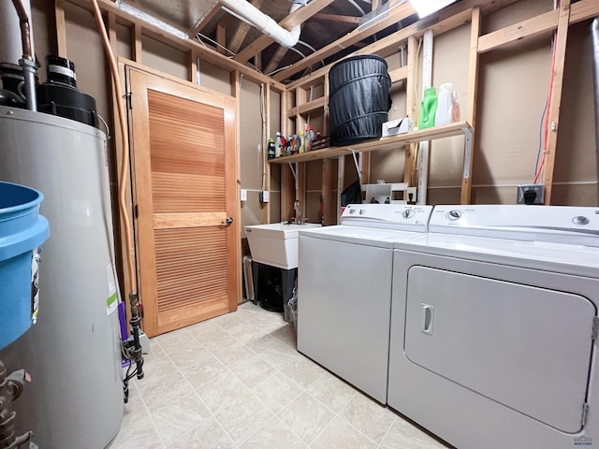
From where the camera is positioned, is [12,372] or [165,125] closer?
[12,372]

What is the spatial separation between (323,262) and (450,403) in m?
0.92

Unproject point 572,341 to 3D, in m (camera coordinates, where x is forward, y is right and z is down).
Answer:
(0.85, 0.95, 0.41)

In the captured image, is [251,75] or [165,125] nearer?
[165,125]

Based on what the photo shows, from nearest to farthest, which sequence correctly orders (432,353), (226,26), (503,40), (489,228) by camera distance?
1. (432,353)
2. (489,228)
3. (503,40)
4. (226,26)

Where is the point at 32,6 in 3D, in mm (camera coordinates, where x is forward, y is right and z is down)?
(1615, -1756, -1436)

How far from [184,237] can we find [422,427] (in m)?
2.12

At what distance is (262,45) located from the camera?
2281mm

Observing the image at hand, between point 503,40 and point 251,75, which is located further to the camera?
point 251,75

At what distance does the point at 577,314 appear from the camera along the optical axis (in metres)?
0.84

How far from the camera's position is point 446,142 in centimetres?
197

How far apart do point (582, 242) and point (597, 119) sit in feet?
2.69

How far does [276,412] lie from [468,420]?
3.02 ft

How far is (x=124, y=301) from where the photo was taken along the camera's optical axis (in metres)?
1.99

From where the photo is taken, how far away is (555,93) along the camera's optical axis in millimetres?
1485

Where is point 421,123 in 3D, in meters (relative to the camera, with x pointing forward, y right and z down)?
(1.73, 0.86, -0.71)

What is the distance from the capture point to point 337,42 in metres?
2.33

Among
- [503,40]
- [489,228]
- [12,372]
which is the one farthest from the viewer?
[503,40]

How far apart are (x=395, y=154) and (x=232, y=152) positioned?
1.57 m

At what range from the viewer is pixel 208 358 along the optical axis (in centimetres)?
179

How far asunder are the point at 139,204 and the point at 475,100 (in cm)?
268

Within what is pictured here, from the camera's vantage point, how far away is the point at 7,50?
4.40ft

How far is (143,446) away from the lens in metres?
1.15
